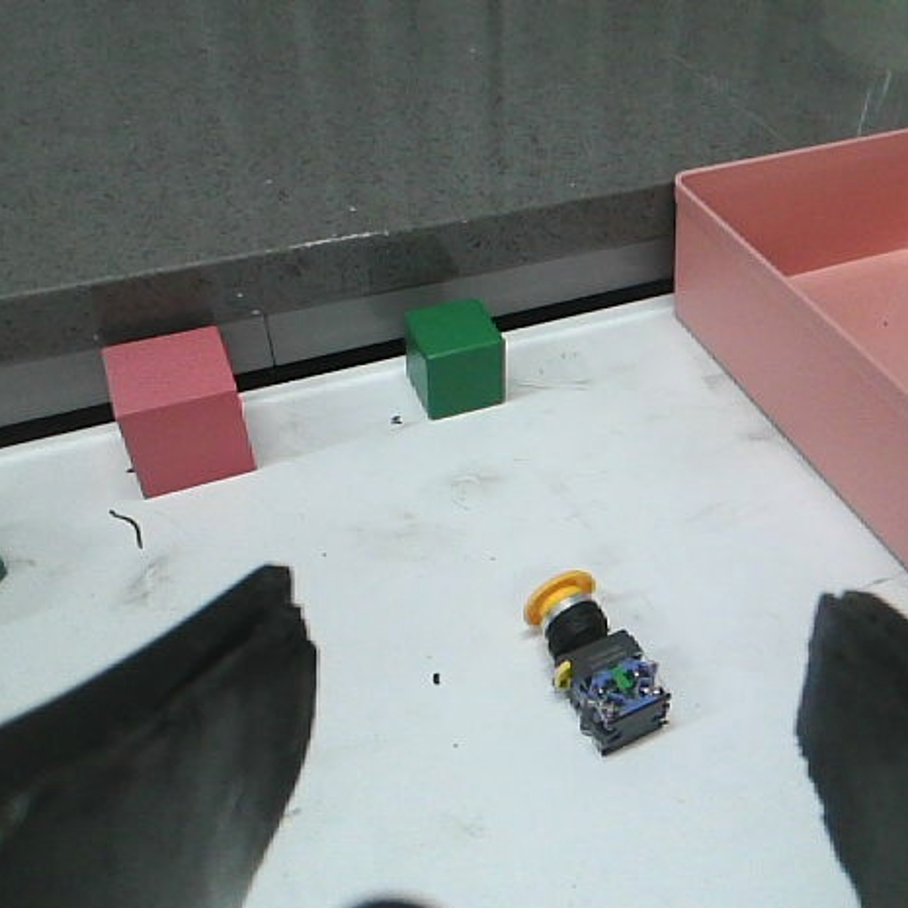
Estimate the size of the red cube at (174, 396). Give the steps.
Real span ≈ 8.2 cm
Endpoints: (159, 336), (196, 484)
Apparent span = √((196 - 159)² + (484 - 336)²) = 153 px
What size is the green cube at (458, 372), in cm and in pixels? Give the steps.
Real span ≈ 6.6 cm
Endpoints: (443, 303), (467, 410)
Apparent span = √((467 - 443)² + (410 - 303)²) = 110 px
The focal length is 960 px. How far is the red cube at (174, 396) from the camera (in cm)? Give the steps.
Distance from the camera = focal length · real span / apparent span = 960 · 8.2 / 153 = 51.5 cm
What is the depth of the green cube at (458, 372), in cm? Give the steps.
Distance from the camera = focal length · real span / apparent span = 960 · 6.6 / 110 = 57.6 cm
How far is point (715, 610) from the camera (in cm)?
47.6
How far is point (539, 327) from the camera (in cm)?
64.8
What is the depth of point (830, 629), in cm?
10.4
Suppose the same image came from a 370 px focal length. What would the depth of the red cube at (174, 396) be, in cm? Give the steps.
Distance from the camera = focal length · real span / apparent span = 370 · 8.2 / 153 = 19.8 cm
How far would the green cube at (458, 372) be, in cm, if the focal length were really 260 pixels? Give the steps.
Distance from the camera = focal length · real span / apparent span = 260 · 6.6 / 110 = 15.6 cm
